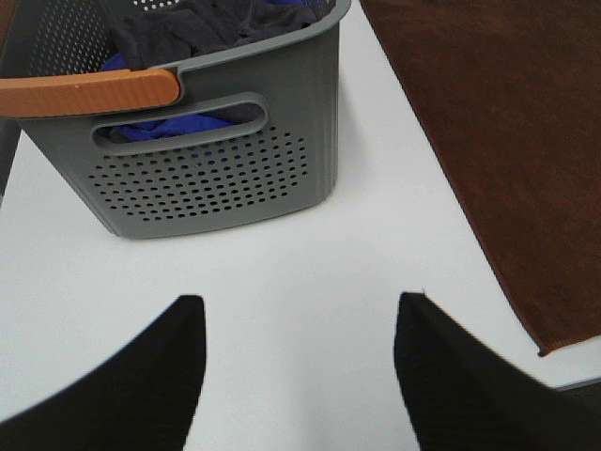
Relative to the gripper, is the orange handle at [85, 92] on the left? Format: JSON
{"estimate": true}
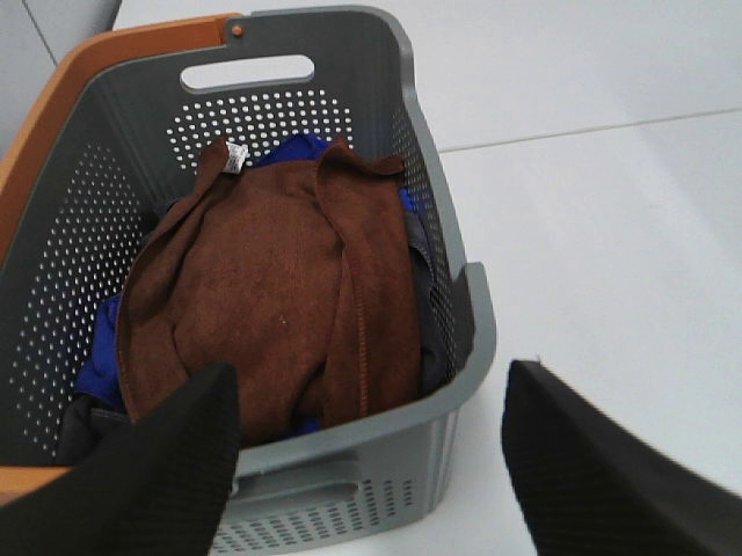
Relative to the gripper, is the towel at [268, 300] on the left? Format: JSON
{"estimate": true}
